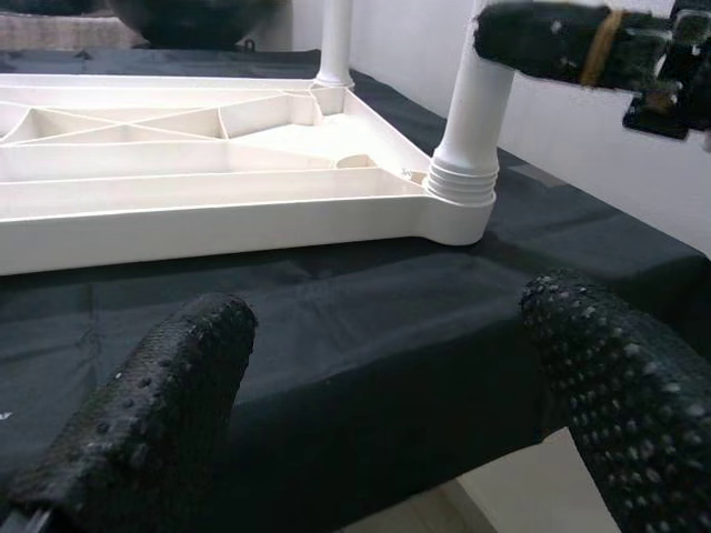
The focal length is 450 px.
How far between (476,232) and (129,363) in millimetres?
328

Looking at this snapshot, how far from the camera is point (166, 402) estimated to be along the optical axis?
0.06m

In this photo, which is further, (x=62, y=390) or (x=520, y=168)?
(x=520, y=168)

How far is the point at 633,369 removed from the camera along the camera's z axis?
69 mm

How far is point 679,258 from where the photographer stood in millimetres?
400

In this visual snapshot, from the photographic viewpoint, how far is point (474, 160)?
0.33 metres

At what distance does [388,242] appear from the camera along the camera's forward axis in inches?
14.39

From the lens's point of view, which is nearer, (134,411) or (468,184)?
(134,411)

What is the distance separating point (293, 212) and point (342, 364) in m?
0.11

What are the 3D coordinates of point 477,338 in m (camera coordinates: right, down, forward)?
(0.078, 0.047, 0.296)

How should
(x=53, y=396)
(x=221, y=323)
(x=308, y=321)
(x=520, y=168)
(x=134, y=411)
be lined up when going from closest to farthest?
(x=134, y=411) → (x=221, y=323) → (x=53, y=396) → (x=308, y=321) → (x=520, y=168)

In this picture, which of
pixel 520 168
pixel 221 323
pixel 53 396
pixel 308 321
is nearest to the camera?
pixel 221 323

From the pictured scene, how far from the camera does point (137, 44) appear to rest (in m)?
1.04

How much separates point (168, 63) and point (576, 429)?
92.6 centimetres

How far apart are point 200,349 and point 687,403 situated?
0.233 feet

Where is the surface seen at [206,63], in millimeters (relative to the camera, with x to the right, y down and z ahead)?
(-282, -377, 839)

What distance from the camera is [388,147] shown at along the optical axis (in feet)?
1.65

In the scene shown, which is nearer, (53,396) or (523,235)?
(53,396)

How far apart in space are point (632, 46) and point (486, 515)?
2.698 ft

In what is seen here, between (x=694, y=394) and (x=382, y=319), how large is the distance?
23.8 centimetres

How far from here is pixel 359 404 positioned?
0.836 ft

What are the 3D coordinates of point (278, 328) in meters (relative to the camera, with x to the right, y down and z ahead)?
(-0.048, 0.037, 0.272)

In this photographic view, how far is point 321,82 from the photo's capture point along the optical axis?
645 millimetres
